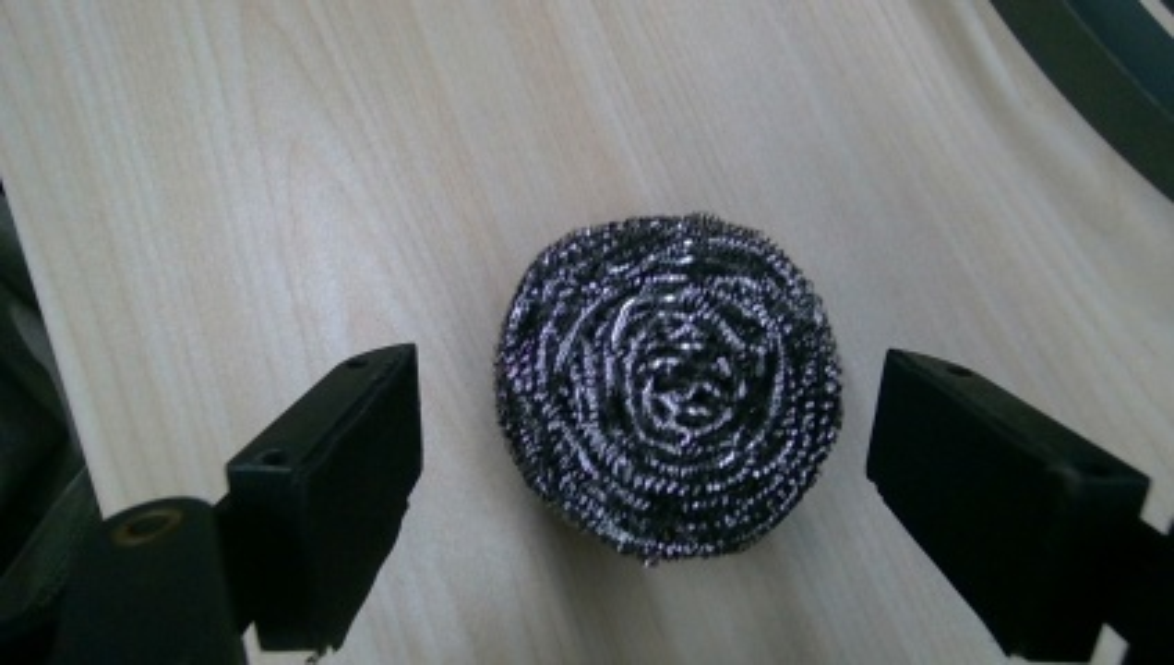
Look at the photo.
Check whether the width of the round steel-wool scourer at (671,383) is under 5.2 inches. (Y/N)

Y.

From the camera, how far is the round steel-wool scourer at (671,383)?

Approx. 9.5 centimetres.

